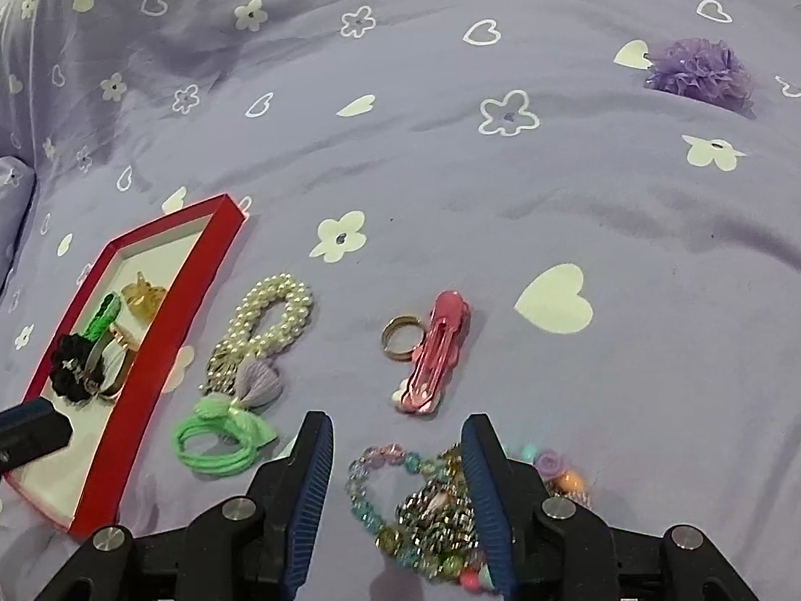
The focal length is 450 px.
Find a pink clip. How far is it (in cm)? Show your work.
Pixel: (436, 354)
Edge pixels: (409, 413), (461, 297)
Size in pixels = √((461 − 409)² + (413 − 297)²) = 127 px
Physical size ≈ 5.9 cm
Depth = focal length × physical size / size in pixels = 450 × 5.9 / 127 = 20.9 cm
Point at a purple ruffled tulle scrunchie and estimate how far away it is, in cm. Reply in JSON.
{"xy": [697, 69], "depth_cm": 21.3}
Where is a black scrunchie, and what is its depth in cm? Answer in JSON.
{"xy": [69, 350], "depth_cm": 33.0}
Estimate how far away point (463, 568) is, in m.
0.137
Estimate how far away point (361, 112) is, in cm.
35.6
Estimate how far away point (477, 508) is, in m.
0.097
